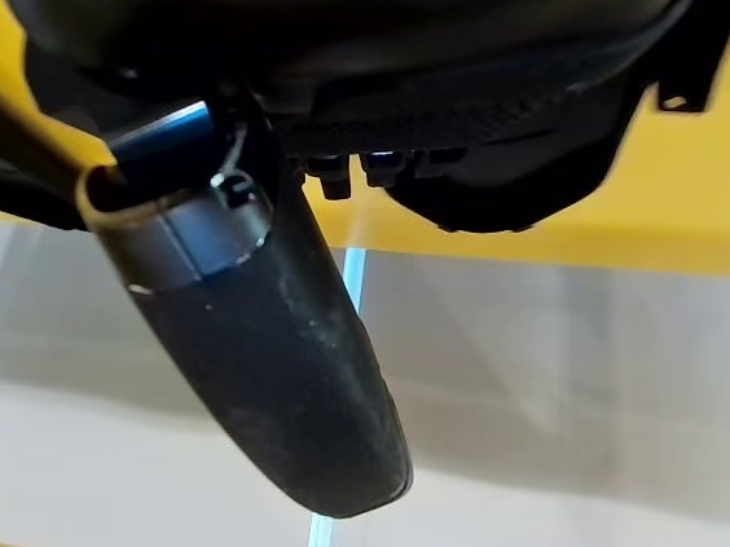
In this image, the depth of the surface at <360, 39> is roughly 58 millimetres.
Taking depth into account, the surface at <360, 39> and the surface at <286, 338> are 46 millimetres apart.
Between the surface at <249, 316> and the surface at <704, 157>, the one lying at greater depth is the surface at <704, 157>.
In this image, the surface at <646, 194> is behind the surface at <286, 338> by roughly 128 millimetres.
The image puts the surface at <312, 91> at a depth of 62 millimetres.
